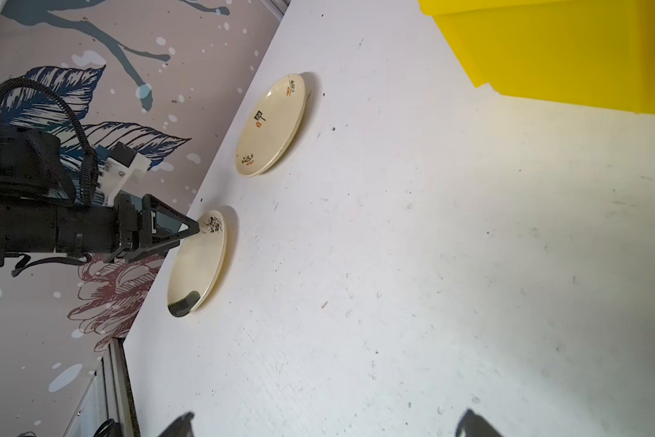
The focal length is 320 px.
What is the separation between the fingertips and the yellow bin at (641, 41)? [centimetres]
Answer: 18.4 cm
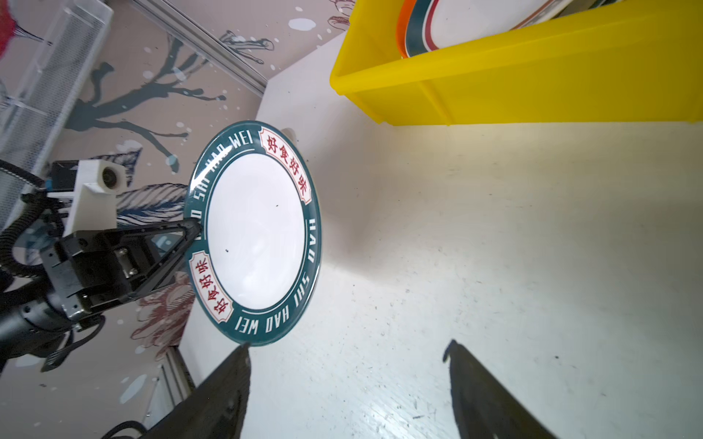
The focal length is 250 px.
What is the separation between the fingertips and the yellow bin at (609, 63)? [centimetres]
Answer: 19.2 cm
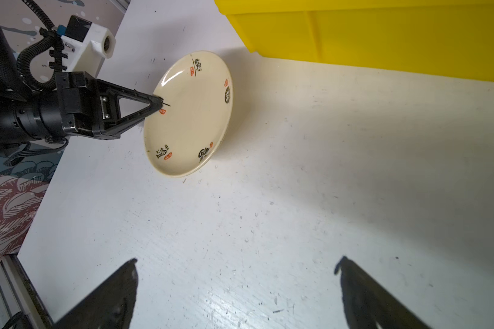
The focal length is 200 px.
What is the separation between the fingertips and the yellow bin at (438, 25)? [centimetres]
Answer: 20.3 cm
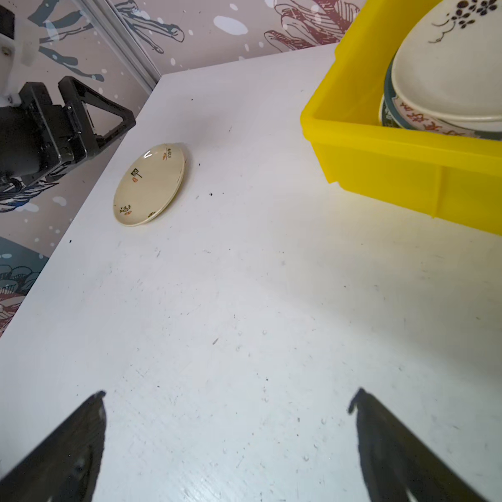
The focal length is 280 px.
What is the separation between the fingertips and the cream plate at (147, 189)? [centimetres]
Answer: 43.2 cm
